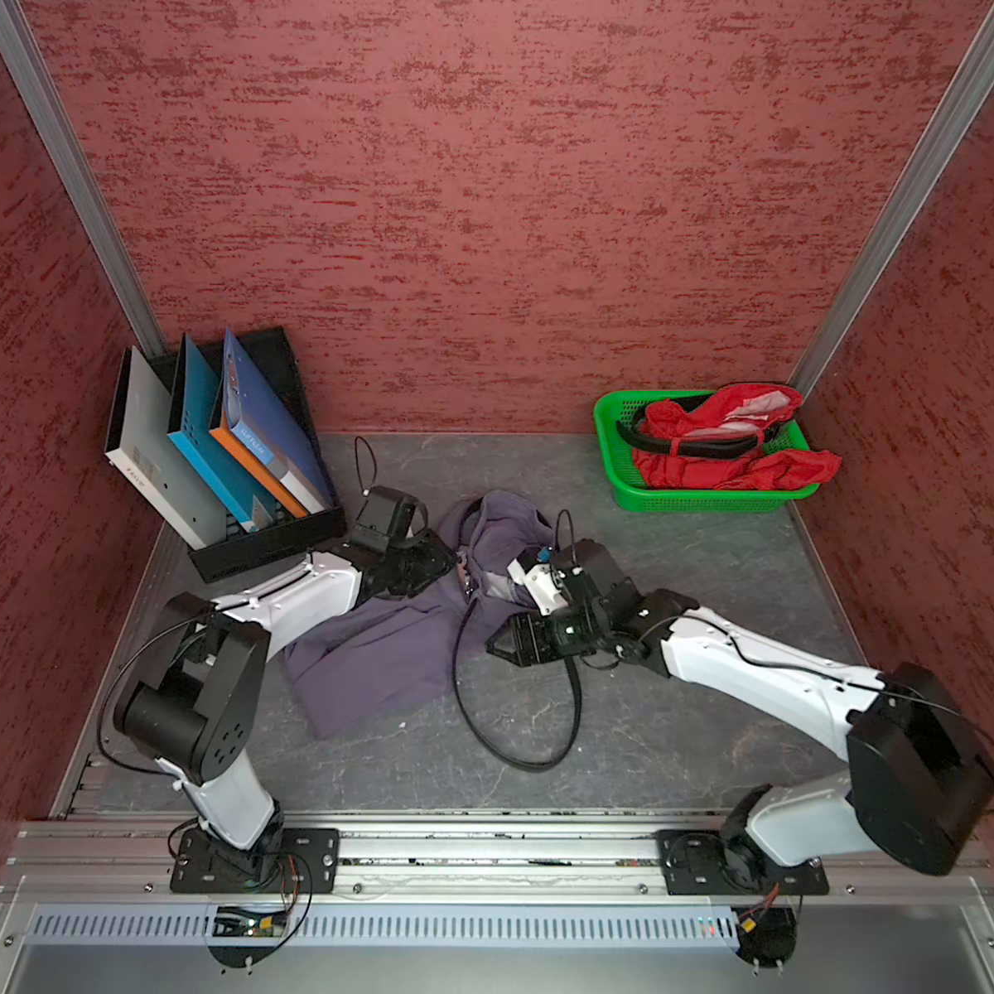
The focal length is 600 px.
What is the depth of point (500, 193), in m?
0.880
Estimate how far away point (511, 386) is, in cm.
116.9
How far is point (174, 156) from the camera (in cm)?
84.7
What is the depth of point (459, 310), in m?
1.033
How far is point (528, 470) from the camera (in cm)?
118.7
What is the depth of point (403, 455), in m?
1.187
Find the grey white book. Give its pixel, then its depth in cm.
(140, 448), 82.7 cm
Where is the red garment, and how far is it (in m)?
(657, 417), 1.193 m
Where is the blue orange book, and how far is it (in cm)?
(254, 431), 84.4 cm
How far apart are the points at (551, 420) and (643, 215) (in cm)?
43.6
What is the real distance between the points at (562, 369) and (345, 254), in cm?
44.1
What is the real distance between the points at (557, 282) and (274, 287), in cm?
47.2
